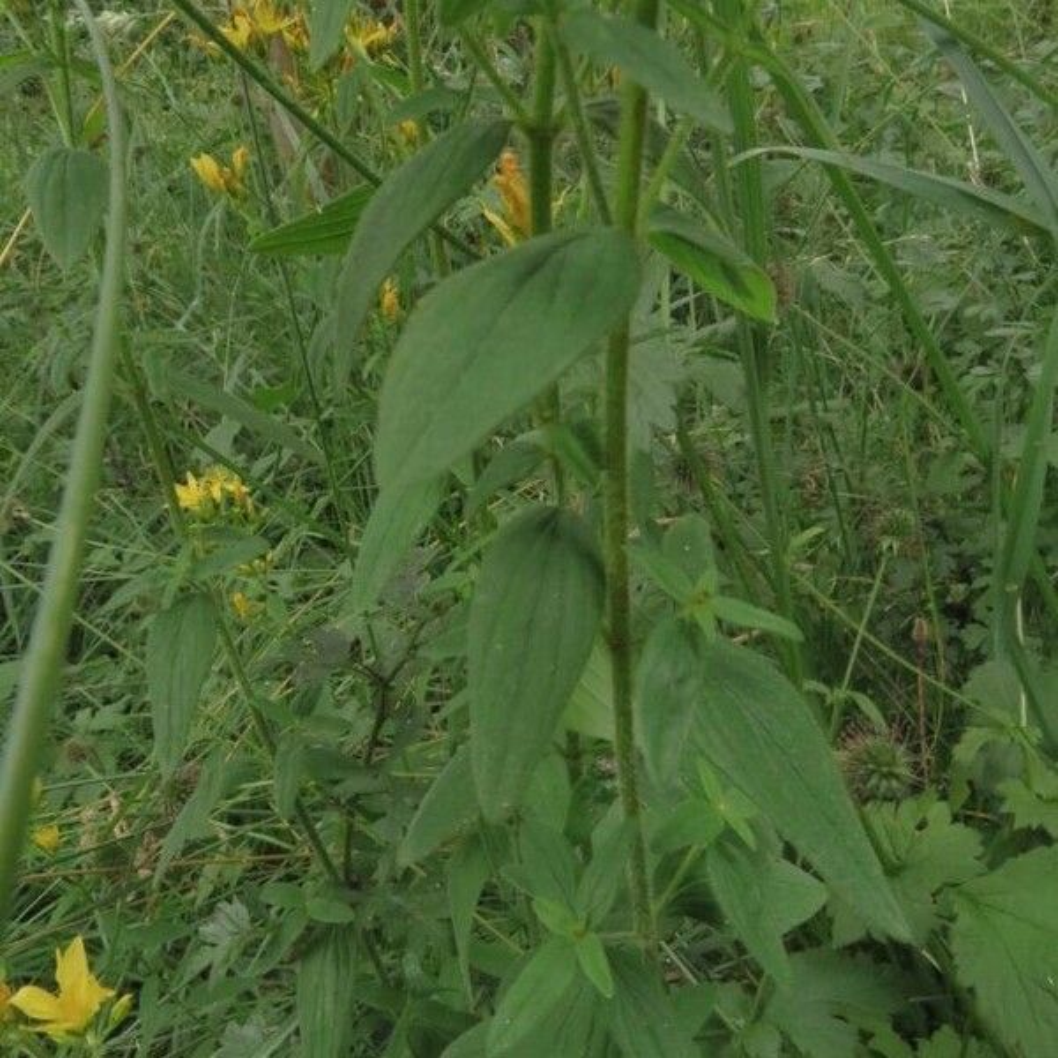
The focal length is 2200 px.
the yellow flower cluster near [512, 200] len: 0.017 m
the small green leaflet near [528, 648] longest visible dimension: 0.044 m
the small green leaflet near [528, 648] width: 0.017 m
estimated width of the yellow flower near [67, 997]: 0.017 m
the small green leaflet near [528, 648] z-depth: 0.306 m
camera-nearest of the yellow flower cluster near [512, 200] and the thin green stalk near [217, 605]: the yellow flower cluster
